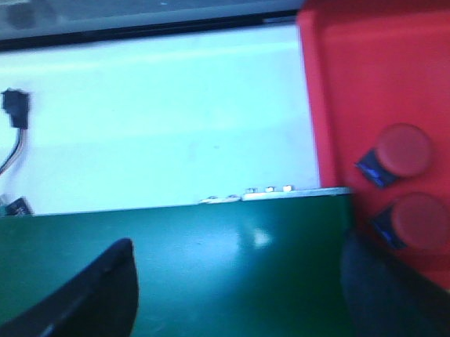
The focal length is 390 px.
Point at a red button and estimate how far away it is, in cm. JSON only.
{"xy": [403, 148], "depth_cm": 27.0}
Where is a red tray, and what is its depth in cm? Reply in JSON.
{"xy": [394, 56], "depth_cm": 35.9}
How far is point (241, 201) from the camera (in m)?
0.282
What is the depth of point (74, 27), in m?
0.382
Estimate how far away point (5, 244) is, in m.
0.297
